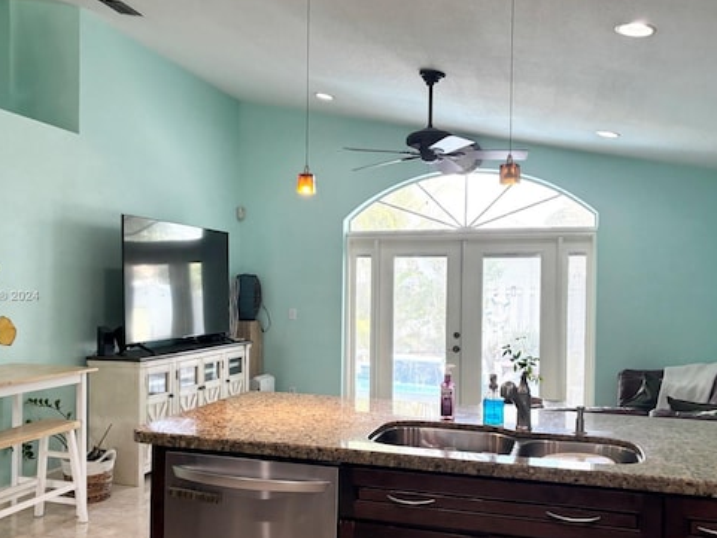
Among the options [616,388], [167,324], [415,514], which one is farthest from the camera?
[616,388]

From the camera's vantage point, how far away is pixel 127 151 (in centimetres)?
566

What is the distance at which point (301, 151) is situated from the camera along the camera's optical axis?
7.42 meters

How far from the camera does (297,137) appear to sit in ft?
24.3

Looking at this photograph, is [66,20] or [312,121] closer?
[66,20]

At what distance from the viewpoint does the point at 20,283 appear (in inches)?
181

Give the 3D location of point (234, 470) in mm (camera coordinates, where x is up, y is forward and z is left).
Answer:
(-656, 2324, 404)

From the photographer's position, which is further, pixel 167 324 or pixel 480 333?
pixel 480 333

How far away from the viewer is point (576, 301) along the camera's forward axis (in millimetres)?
6849

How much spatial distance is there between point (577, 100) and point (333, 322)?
133 inches

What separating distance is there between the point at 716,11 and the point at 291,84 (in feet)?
12.7

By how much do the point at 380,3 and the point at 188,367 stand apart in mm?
3117

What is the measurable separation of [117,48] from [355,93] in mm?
1903

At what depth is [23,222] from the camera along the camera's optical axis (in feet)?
15.1

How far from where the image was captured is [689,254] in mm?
6507

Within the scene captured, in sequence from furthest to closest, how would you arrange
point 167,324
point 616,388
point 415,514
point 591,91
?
point 616,388, point 167,324, point 591,91, point 415,514

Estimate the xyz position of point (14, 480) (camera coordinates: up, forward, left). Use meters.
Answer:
(-1.30, 4.32, 2.12)

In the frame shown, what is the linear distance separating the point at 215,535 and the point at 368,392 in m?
5.06

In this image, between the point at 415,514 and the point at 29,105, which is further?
the point at 29,105

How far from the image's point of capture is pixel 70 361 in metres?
5.04

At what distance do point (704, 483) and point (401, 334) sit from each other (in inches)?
212

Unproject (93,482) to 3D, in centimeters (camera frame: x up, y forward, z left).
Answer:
(-138, 456, 171)

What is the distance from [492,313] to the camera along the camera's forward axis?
7.03 meters
